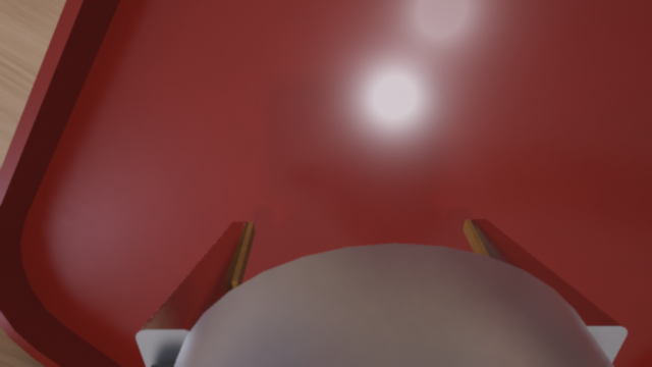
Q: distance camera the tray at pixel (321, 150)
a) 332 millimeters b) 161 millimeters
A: b) 161 millimeters
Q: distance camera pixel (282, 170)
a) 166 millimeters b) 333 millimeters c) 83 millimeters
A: a) 166 millimeters
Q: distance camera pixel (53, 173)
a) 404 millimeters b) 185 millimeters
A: b) 185 millimeters
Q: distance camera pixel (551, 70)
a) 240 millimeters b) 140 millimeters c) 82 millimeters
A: b) 140 millimeters
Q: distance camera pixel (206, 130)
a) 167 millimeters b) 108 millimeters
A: a) 167 millimeters
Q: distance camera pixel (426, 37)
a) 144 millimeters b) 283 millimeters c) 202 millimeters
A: a) 144 millimeters
